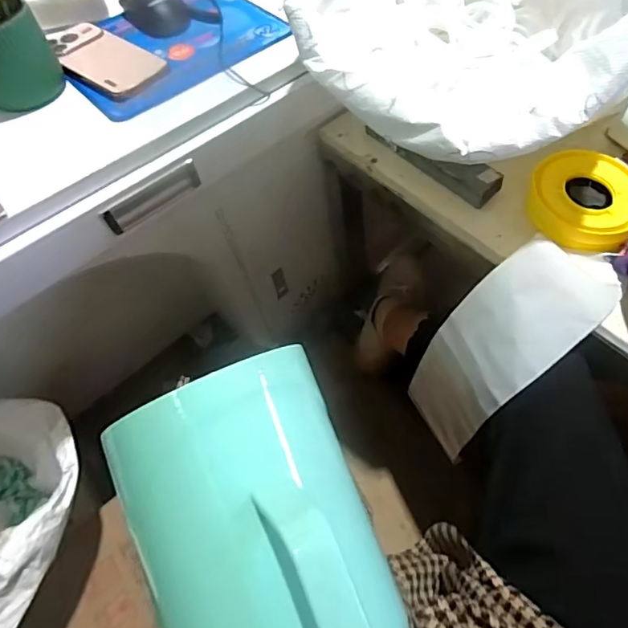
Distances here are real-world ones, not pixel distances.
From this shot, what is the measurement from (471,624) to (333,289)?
608 mm

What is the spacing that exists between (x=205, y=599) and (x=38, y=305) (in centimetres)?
70.8

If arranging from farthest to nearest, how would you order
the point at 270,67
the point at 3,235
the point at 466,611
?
the point at 270,67, the point at 3,235, the point at 466,611

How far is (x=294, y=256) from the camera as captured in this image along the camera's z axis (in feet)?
2.81

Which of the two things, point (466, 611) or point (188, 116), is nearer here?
point (466, 611)

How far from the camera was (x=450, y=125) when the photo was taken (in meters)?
0.40

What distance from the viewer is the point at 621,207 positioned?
20.05 inches

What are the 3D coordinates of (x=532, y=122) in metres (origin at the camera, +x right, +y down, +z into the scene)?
(0.187, -0.164, 0.379)

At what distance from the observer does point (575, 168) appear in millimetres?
534

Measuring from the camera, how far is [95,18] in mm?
640

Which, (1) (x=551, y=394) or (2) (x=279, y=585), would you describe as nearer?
(2) (x=279, y=585)

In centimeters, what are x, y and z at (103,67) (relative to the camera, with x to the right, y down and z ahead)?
(-24.1, -29.1, 57.3)

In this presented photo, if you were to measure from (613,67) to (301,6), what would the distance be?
0.29 m

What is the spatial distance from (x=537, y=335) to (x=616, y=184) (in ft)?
0.70

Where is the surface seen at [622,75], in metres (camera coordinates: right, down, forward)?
(0.251, -0.193, 0.341)

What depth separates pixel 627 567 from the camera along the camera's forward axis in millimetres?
435

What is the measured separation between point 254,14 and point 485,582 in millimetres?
692

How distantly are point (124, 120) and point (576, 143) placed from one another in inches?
21.96

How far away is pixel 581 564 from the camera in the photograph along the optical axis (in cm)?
45.6

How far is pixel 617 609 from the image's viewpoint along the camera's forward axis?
0.43 meters

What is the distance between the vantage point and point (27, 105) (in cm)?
57.9

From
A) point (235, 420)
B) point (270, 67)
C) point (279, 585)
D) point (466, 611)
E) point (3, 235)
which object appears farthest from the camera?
point (270, 67)

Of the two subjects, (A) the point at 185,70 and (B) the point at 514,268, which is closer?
(B) the point at 514,268
